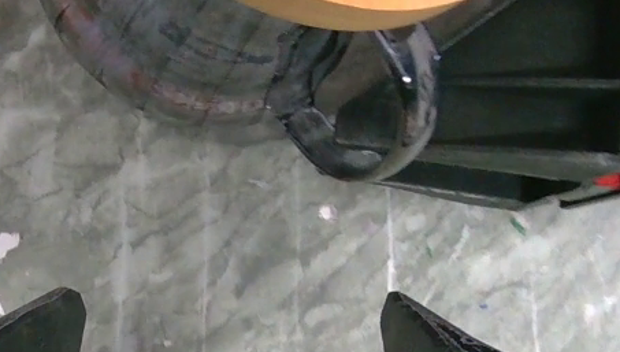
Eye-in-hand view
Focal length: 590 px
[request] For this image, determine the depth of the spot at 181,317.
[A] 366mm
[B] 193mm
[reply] B
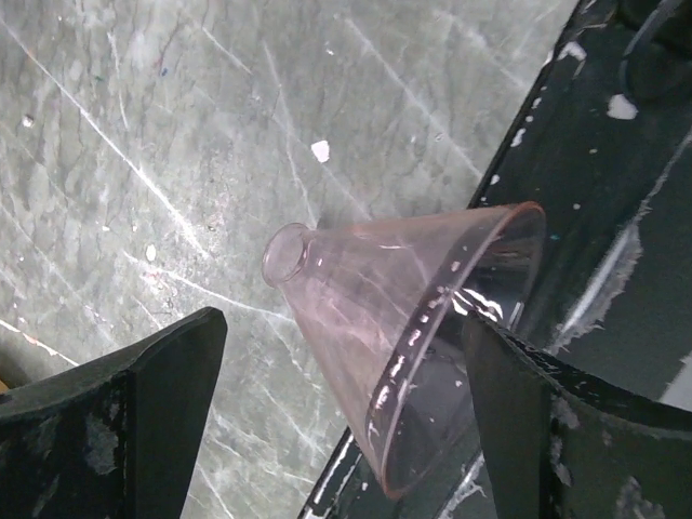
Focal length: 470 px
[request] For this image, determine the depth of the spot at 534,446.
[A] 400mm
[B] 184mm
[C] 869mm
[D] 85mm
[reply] D
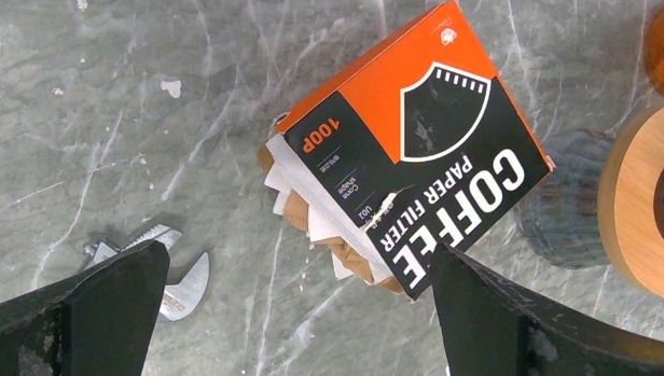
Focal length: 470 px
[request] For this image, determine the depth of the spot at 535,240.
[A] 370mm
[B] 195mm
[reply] A
